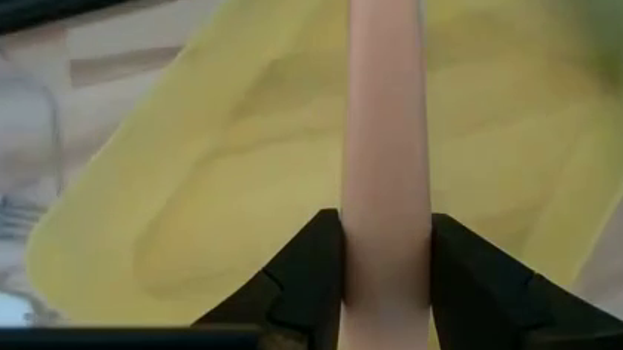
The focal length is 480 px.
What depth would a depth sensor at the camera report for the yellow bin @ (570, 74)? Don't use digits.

Ten inches

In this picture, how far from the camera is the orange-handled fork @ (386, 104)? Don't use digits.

Four inches

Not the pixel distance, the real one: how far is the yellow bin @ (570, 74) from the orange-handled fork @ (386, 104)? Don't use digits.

Eight inches

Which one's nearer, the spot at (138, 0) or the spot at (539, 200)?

The spot at (539, 200)

